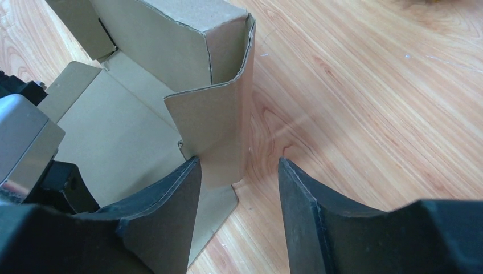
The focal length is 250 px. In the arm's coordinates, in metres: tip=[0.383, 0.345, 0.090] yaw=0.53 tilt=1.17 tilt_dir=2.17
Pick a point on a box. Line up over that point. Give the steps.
Box: at (148, 111)
Where the gripper would land: (238, 171)
Offset right in the image ≈ -0.104 m
Offset up in the image ≈ 0.072 m
Image right, in the arm's axes = (cos(yaw), sin(yaw)) = (cos(0.53), sin(0.53)) = (0.863, 0.506)
Image up, in the arm's axes = (-sin(yaw), cos(yaw)) = (-0.506, 0.863)
Move = offset right × image right + offset up × image up = -0.104 × (0.863, 0.506) + 0.072 × (-0.506, 0.863) = (-0.126, 0.010) m
New position = tip + move = (0.383, 0.345) + (-0.126, 0.010) = (0.257, 0.355) m
Distance to move = √((-0.126)² + 0.010²) = 0.126 m
Lined up before the move (within 0.02 m)? 0.126 ≥ 0.02, so no
